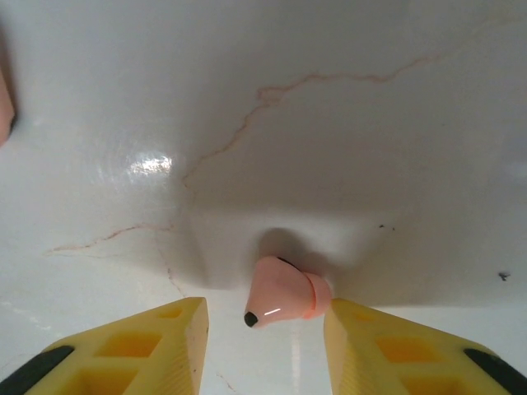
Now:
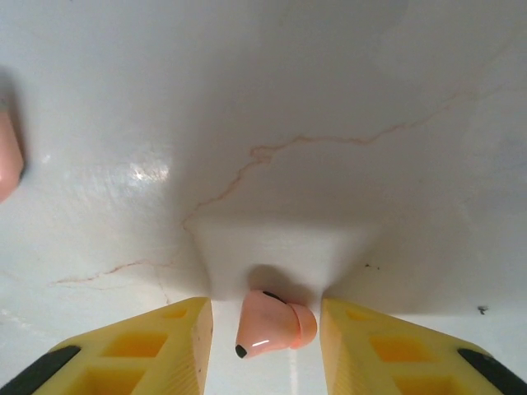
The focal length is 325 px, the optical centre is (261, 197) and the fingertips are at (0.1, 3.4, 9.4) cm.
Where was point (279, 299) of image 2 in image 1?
[294, 266]
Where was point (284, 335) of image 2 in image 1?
[298, 304]
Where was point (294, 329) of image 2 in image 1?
[308, 298]
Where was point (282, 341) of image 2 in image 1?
[295, 310]
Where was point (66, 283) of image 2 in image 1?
[63, 251]
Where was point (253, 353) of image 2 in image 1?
[263, 322]
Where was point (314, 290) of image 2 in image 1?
[331, 259]
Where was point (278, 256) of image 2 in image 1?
[292, 218]
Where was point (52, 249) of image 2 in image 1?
[47, 213]
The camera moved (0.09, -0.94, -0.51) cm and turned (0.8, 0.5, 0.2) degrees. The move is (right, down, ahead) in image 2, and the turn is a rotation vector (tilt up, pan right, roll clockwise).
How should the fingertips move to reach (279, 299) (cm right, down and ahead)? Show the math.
Match in image 1: (294, 266)
Lens distortion: small
With the camera's turn undone = (294, 266) rotated by (-0.8, -0.5, -0.2) degrees = (291, 271)
Disparity in y = 271 - 299 = -28 px
Pixels from centre = 271 - 197 = 74 px
Depth = (focal length · move down - pixels from centre · move ahead) / disparity = (325 · (-0.94) - 74 · (-0.51)) / (-28) = (-305.5 - (-37.74)) / (-28) = -267.76 / (-28) = 9.6 cm
Right of the camera = (x - centre x) · depth / focal length = (279 - 261) · 9.6 / 325 = 0.5 cm
Down from the camera = (y - centre y) · depth / focal length = (299 - 197) · 9.6 / 325 = 3.0 cm
Offset = (right, down, depth) - fingertips = (0.5, 3.0, 9.6) - (0.1, 3.4, 9.4) = (0.4, -0.4, 0.2) cm
Between the fingers? yes
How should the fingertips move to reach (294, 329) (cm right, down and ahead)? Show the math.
Match in image 1: (308, 298)
Lens distortion: small
With the camera's turn undone = (308, 298) rotated by (-0.8, -0.5, -0.2) degrees = (306, 303)
Disparity in y = 303 - 329 = -26 px
Pixels from centre = 303 - 197 = 106 px
Depth = (focal length · move down - pixels from centre · move ahead) / disparity = (325 · (-0.94) - 106 · (-0.51)) / (-26) = (-305.5 - (-54.06)) / (-26) = -251.44 / (-26) = 9.7 cm
Right of the camera = (x - centre x) · depth / focal length = (294 - 261) · 9.7 / 325 = 1.0 cm
Down from the camera = (y - centre y) · depth / focal length = (329 - 197) · 9.7 / 325 = 3.9 cm
Offset = (right, down, depth) - fingertips = (1.0, 3.9, 9.7) - (0.1, 3.4, 9.4) = (0.9, 0.5, 0.3) cm
Between the fingers? yes
